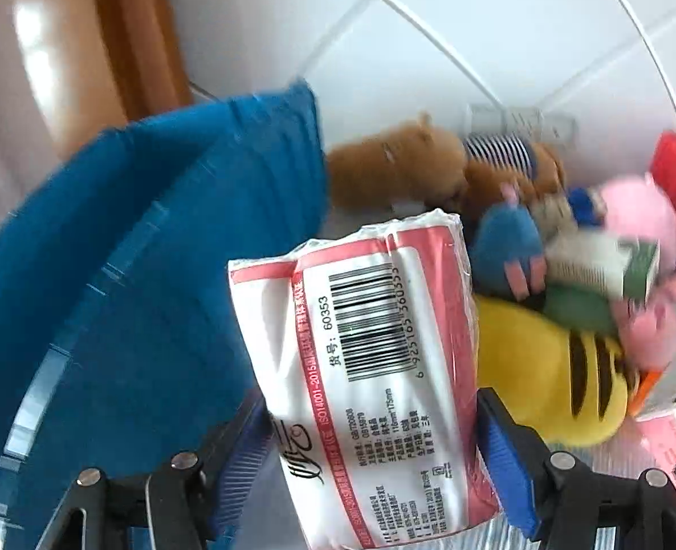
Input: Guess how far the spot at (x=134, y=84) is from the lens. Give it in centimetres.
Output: 60.5 centimetres
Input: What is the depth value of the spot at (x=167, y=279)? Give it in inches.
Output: 8.0 inches
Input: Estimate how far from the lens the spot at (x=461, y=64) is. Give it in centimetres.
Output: 61.2 centimetres
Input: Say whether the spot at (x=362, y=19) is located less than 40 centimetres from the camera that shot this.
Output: no
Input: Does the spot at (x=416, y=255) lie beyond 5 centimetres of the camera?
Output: yes
